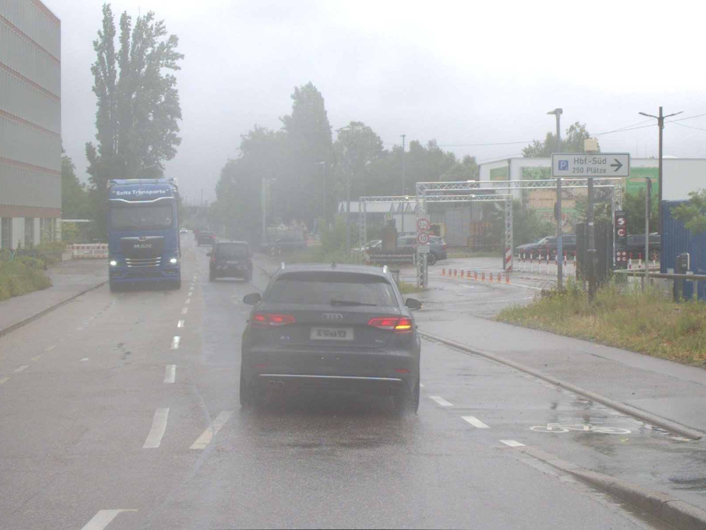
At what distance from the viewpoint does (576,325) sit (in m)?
27.6

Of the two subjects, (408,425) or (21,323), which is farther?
(21,323)

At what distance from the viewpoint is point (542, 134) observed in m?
30.8

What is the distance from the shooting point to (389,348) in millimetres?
13747

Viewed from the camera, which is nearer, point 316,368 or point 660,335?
point 316,368

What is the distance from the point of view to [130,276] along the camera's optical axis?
5354cm

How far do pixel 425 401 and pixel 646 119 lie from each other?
59.4 ft

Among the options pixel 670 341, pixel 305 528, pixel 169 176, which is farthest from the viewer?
pixel 169 176

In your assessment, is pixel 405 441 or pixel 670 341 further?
pixel 670 341

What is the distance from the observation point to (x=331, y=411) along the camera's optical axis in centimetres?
1414

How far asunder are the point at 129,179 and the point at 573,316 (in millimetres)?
30343

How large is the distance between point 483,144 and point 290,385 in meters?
17.7

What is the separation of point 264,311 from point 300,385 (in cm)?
76

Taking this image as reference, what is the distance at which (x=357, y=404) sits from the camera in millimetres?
13759

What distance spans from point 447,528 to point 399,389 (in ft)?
18.4

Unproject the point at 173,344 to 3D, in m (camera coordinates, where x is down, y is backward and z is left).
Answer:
(1.25, -23.79, 2.83)

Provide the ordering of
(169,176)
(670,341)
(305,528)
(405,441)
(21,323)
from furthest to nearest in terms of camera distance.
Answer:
1. (169,176)
2. (21,323)
3. (670,341)
4. (405,441)
5. (305,528)

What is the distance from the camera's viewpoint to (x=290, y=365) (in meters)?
13.7

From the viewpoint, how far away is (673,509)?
8719 millimetres

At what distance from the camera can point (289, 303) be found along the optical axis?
45.1 feet

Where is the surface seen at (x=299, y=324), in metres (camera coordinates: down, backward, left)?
(0.54, -13.81, 0.49)

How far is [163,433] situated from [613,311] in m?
17.7

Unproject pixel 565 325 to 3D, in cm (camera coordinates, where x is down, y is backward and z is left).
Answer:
(111, -2789, -392)
